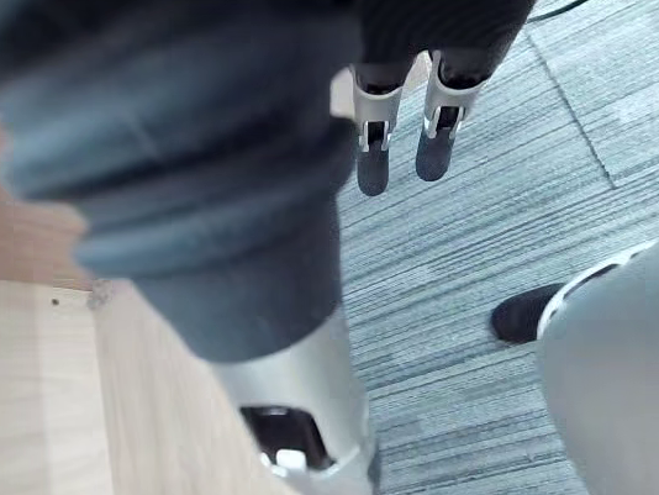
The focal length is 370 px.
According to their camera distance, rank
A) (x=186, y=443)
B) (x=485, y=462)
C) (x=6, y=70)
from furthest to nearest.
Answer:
1. (x=186, y=443)
2. (x=485, y=462)
3. (x=6, y=70)

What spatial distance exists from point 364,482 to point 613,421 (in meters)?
0.101

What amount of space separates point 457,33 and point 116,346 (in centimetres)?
78.5

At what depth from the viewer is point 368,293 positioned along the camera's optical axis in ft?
2.034

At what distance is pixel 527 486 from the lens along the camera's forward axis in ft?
1.582

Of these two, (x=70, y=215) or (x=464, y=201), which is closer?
(x=70, y=215)

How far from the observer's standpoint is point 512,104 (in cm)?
60.5

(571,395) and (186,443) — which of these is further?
(186,443)

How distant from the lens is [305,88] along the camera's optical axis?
0.047 meters

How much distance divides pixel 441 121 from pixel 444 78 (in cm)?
3.8

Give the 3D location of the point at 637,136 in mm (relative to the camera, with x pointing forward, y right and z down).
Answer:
(534, 424, -152)

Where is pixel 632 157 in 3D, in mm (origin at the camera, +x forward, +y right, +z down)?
(530, 415, -123)

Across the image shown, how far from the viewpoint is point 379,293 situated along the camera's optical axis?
0.613 metres

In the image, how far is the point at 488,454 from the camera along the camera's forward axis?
19.94 inches

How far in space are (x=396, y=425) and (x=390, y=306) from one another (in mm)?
182

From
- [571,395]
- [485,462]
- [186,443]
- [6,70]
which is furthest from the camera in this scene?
[186,443]

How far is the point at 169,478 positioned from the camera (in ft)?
1.934

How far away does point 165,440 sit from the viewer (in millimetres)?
609

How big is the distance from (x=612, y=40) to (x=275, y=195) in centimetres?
73.6

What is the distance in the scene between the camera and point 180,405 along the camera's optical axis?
0.615m

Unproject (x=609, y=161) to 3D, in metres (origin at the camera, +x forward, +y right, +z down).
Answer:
(0.539, 0.390, -0.120)

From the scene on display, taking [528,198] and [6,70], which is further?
[528,198]

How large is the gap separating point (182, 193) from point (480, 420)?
586 mm
